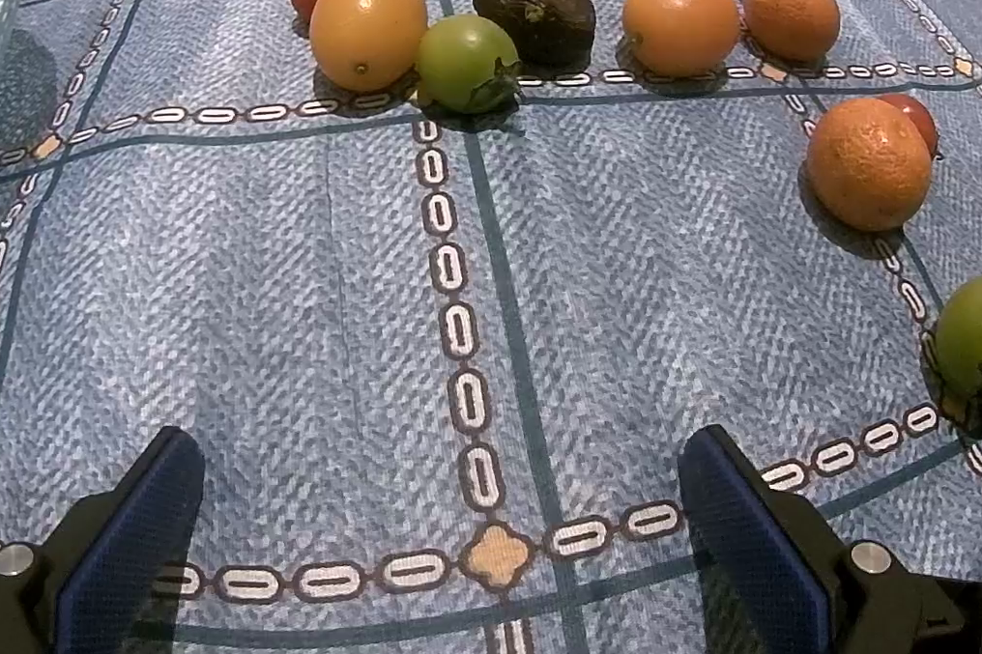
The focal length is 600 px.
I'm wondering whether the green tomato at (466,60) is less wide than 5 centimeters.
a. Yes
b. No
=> a
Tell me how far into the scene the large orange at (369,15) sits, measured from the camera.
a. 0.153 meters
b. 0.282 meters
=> a
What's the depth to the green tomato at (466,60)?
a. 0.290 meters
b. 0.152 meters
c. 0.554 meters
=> b
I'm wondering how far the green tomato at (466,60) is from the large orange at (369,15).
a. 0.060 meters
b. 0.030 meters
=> b
